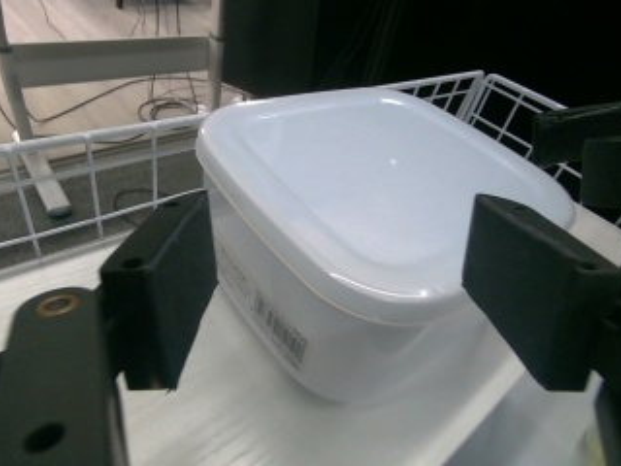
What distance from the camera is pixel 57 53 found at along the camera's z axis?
131.7 centimetres

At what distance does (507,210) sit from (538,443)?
37.7 cm

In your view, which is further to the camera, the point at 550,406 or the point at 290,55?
the point at 290,55

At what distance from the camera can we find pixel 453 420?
15.1cm

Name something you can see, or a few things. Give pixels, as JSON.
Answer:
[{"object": "wire-railed shelf", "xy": [45, 154]}]

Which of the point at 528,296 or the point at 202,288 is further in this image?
the point at 202,288

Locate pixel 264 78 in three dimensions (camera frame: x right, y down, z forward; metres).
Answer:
(-0.161, -0.546, 1.491)

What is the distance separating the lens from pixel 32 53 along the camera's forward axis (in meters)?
1.29

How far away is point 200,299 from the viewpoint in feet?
0.34

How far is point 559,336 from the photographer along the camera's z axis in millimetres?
73

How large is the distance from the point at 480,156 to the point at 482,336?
7.9 cm

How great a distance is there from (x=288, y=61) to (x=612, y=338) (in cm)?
140.8

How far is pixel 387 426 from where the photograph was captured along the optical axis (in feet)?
0.48

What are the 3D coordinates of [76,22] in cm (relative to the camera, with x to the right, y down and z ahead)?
(-127.4, -114.8, 228.4)

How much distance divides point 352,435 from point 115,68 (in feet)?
5.10

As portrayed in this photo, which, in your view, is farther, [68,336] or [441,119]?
[441,119]

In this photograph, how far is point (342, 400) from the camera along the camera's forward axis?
0.487 feet

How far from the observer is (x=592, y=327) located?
0.236 feet
